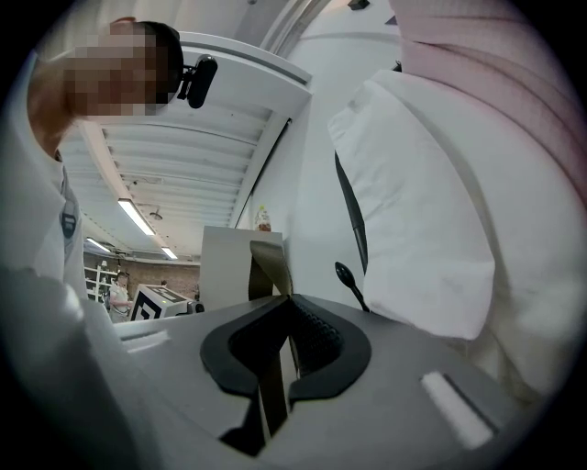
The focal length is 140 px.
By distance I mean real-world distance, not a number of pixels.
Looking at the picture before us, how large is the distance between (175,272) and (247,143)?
4.26m

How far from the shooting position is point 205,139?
98.7cm

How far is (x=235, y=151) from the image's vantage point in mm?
1197

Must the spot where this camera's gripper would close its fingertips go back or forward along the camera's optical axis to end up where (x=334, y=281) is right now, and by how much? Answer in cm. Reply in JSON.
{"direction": "forward", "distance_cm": 38.1}

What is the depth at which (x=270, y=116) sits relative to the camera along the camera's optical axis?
0.94 m

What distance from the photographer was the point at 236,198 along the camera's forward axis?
1830 mm

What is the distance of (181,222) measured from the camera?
6.667 feet

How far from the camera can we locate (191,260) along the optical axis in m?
3.29

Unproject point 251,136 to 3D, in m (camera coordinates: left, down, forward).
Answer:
(0.387, -0.875, 1.080)

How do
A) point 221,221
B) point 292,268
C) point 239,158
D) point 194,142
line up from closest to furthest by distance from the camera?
point 292,268, point 194,142, point 239,158, point 221,221

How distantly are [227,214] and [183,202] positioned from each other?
685mm

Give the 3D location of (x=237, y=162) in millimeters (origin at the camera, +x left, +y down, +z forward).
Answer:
(607, -747, 1311)

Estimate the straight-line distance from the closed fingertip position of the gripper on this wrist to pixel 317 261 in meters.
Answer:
0.49

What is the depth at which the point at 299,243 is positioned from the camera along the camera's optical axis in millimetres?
699

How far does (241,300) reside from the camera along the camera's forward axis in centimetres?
52.6

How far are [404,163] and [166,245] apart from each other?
13.563 feet

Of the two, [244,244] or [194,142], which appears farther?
[194,142]

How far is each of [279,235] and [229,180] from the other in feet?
4.00

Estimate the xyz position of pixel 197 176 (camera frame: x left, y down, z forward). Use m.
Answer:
(1.121, -0.648, 1.349)

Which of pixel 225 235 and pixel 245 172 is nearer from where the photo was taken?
pixel 225 235

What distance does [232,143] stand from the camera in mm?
1107

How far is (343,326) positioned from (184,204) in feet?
7.67

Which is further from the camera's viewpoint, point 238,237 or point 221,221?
point 221,221

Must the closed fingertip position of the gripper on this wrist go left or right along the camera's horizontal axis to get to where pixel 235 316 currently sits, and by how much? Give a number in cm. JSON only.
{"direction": "left", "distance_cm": 2.7}

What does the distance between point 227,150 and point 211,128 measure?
0.26 m

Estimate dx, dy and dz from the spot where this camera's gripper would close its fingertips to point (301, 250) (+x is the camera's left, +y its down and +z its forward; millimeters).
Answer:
(-41, 34, 575)

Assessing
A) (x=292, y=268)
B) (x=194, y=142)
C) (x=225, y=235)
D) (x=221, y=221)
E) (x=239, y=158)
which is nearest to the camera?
(x=225, y=235)
